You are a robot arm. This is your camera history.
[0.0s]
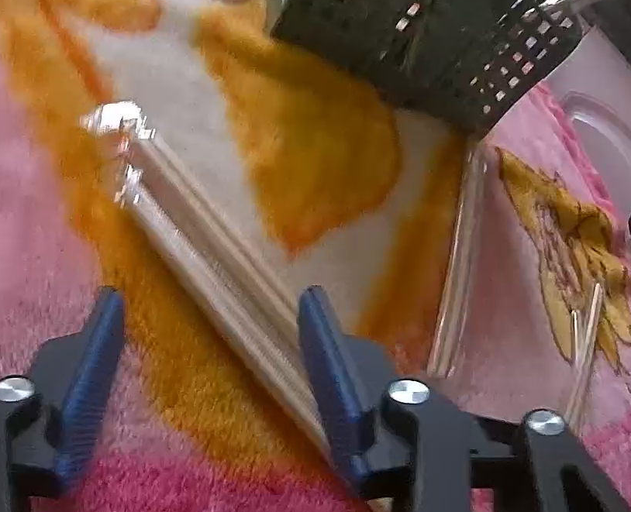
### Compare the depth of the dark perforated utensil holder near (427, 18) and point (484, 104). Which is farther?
point (484, 104)

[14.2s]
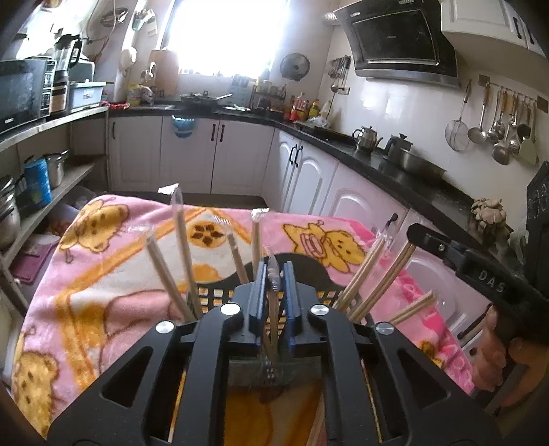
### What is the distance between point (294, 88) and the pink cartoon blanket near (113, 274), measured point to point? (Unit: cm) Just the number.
210.9

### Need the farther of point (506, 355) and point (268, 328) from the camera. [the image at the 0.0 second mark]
point (506, 355)

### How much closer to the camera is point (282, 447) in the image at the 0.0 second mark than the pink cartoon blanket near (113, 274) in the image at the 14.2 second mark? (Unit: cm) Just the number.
13.5

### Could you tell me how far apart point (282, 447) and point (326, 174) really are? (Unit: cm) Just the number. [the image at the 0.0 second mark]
11.9

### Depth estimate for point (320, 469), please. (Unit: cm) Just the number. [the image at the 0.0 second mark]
13.8

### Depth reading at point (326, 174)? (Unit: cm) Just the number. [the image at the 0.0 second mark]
20.8

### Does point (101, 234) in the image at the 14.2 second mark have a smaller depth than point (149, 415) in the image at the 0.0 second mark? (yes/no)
No

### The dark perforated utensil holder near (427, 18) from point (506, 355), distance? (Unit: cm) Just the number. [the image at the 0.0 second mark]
18.5

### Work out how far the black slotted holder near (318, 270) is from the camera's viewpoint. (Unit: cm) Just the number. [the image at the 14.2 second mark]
19.5

